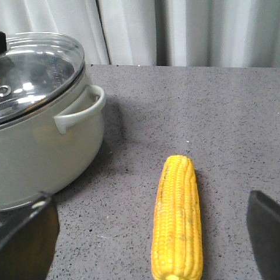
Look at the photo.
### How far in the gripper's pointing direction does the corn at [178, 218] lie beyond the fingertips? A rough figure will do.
14 cm.

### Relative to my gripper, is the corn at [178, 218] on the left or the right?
Right.

